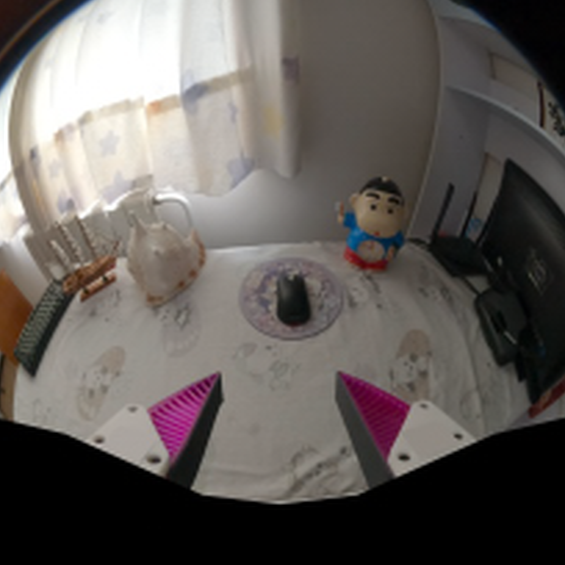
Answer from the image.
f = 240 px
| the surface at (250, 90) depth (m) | 0.500 |
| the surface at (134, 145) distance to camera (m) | 0.568 |
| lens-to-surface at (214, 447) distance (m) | 0.314 |
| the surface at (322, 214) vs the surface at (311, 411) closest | surface at (311, 411) |
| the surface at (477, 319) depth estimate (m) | 0.471 |
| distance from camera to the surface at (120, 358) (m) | 0.404 |
